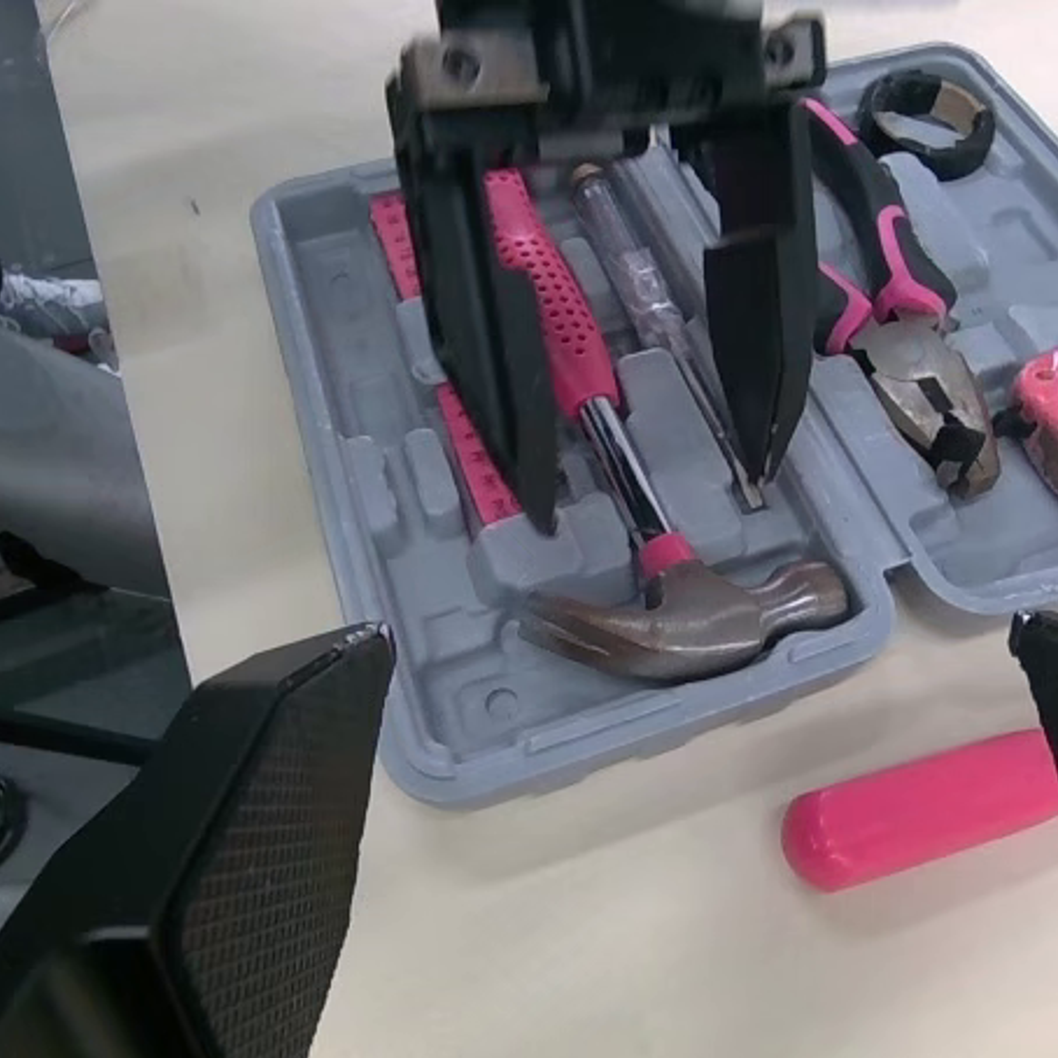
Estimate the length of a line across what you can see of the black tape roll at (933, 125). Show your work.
Real size: about 4.4 cm
Endpoints: (863, 98), (989, 147)
Size in pixels = sqrt((989 - 863)^2 + (147 - 98)^2) = 135 px
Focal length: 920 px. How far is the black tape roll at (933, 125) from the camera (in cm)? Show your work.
Distance = focal length * real size / size in pixels = 920 * 4.4 / 135 = 30.0 cm
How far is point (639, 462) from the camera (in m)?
0.232
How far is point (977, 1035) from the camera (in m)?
0.187
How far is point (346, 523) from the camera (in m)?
0.221
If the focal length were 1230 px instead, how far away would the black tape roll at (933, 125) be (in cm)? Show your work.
Distance = focal length * real size / size in pixels = 1230 * 4.4 / 135 = 40.1 cm
